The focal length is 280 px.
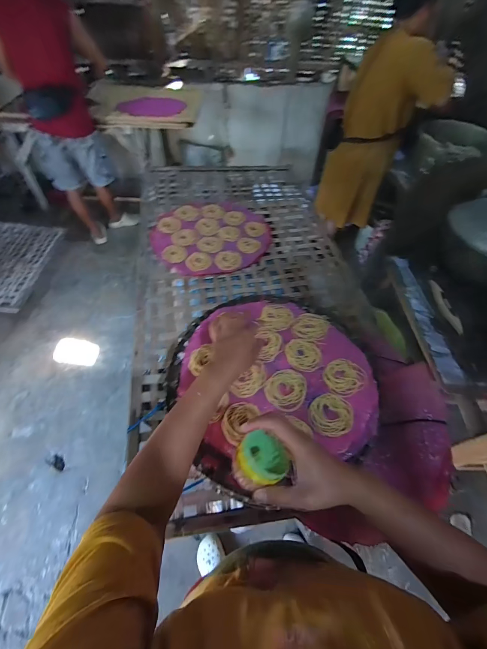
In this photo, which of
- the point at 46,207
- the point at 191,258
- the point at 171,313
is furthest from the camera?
the point at 46,207

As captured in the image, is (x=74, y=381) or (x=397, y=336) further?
(x=74, y=381)

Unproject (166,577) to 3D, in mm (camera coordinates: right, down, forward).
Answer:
(-294, 974, 1089)

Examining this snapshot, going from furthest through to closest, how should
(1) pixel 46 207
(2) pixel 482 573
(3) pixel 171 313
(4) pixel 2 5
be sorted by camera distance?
(1) pixel 46 207 > (4) pixel 2 5 > (3) pixel 171 313 > (2) pixel 482 573

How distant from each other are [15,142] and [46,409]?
1.906 meters

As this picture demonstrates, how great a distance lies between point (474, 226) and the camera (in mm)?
1141

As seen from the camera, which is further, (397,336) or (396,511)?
(397,336)

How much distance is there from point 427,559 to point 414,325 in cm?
120.8

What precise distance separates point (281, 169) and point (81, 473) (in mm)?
1643

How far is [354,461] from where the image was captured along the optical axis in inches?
18.06

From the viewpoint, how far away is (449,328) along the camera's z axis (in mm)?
1231

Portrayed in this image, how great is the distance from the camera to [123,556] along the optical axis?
10.07 inches

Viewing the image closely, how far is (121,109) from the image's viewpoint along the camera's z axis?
71.83 inches

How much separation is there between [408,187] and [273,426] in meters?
1.706

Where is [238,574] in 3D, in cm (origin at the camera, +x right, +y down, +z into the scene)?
(-0.8, 35.9, 40.7)

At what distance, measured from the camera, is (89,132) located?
1759 millimetres

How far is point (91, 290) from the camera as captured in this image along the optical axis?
1995 millimetres

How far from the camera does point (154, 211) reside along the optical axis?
3.197 ft

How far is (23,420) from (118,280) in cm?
100.4

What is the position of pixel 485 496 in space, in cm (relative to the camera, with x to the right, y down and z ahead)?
(101.6, 72.1, 118.6)

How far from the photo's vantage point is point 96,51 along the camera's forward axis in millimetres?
1892

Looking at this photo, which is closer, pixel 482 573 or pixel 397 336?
pixel 482 573

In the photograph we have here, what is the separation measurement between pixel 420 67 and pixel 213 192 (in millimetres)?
1240
